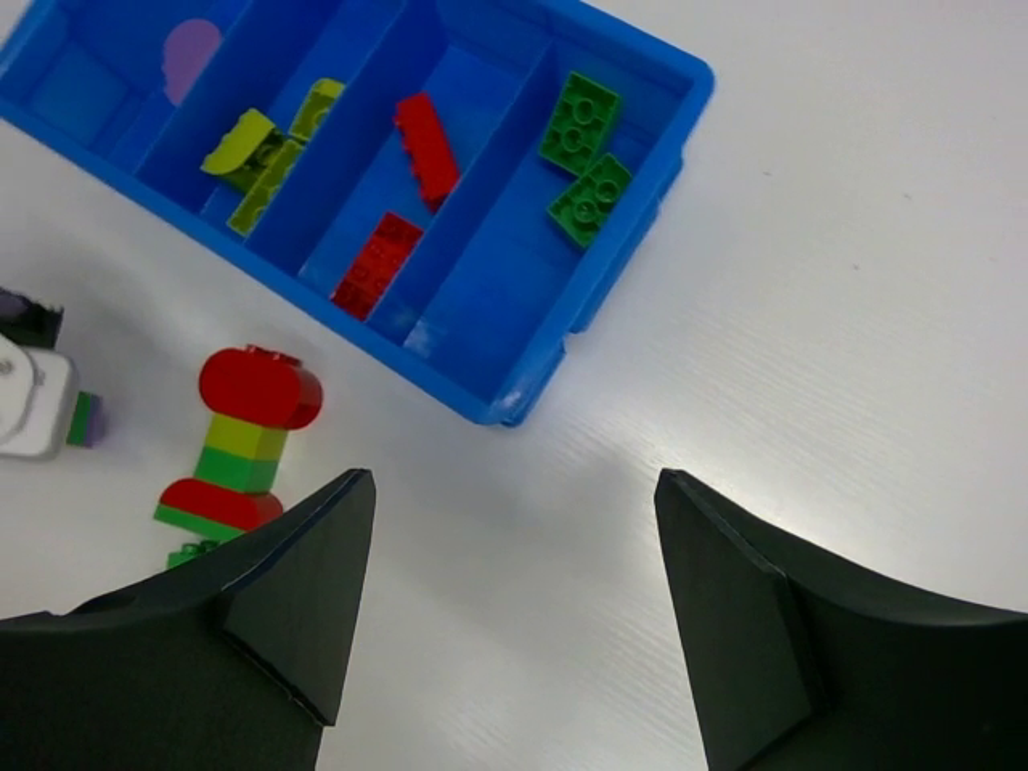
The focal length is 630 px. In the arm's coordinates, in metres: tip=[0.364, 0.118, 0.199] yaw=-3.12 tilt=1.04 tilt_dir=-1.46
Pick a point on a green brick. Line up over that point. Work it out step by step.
Green brick: at (241, 474)
Going straight down, the gripper lands at: (569, 497)
Gap right in the picture ≈ -0.180 m
Gap up in the picture ≈ 0.013 m
Picture right, in the arm's axes = (cos(yaw), sin(yaw)) = (cos(-3.12), sin(-3.12)) = (-1.000, -0.022)
Picture up, in the arm's axes = (-sin(yaw), cos(yaw)) = (0.022, -1.000)
Move = gap right * picture right + gap up * picture up = -0.180 * (-1.000, -0.022) + 0.013 * (0.022, -1.000) = (0.180, -0.009) m
Target = tip + move = (0.364, 0.118) + (0.180, -0.009) = (0.544, 0.109) m
Length of the move = sqrt(0.180^2 + (-0.009)^2) = 0.180 m
Lined up to begin with (within 0.02 m)? 0.180 >= 0.02, so no
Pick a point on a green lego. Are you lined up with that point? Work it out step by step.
Green lego: at (587, 111)
Going straight down, the gripper lands at: (569, 497)
Gap right in the picture ≈ 0.015 m
Gap up in the picture ≈ 0.208 m
Picture right, in the arm's axes = (cos(yaw), sin(yaw)) = (cos(-3.12), sin(-3.12)) = (-1.000, -0.022)
Picture up, in the arm's axes = (-sin(yaw), cos(yaw)) = (0.022, -1.000)
Move = gap right * picture right + gap up * picture up = 0.015 * (-1.000, -0.022) + 0.208 * (0.022, -1.000) = (-0.010, -0.208) m
Target = tip + move = (0.364, 0.118) + (-0.010, -0.208) = (0.354, -0.090) m
Length of the move = sqrt((-0.010)^2 + (-0.208)^2) = 0.208 m
Lined up (within 0.02 m)? 0.208 >= 0.02, so no
